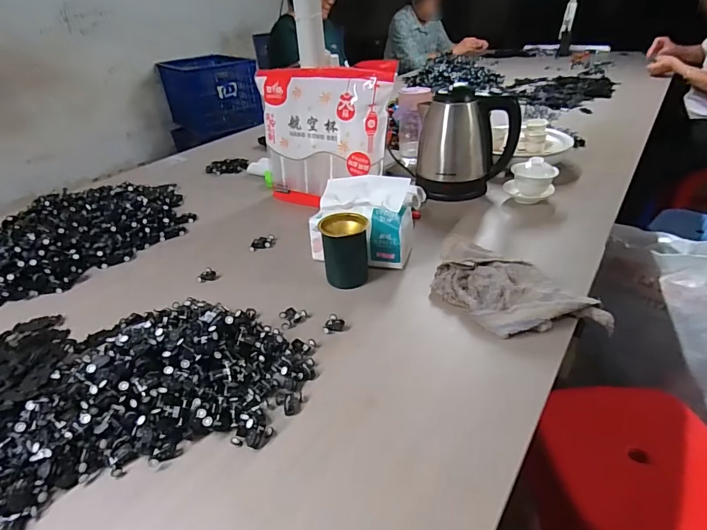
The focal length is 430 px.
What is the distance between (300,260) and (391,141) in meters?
0.644

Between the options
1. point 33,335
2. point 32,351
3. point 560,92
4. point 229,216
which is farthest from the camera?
point 560,92

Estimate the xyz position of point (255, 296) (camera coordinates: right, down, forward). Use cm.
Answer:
(-15.6, 5.0, 68.6)

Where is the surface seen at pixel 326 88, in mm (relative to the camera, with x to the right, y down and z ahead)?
(-51, -336, 821)

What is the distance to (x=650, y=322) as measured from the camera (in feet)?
2.907

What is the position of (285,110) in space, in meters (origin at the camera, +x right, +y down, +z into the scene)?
(-0.139, -0.318, 0.888)

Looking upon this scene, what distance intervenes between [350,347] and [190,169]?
0.867 metres

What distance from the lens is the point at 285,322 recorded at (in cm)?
61.2

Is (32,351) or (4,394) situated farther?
(32,351)

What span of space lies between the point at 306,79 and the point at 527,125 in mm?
590

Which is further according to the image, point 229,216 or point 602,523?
point 229,216

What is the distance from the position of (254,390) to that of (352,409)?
0.118m

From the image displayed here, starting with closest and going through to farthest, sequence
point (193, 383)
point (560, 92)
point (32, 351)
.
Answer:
point (193, 383) → point (32, 351) → point (560, 92)

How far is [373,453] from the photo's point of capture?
17.27 inches

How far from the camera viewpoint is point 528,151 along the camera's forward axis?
1.014 m

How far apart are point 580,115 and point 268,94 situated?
3.615ft

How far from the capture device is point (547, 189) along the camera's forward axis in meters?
0.885

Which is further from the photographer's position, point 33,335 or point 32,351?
point 33,335

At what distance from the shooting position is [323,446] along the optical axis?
45.1cm

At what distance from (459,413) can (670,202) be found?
2.040 meters

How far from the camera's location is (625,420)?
2.448 ft

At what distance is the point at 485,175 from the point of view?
3.077 ft

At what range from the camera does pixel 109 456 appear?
44.9 centimetres
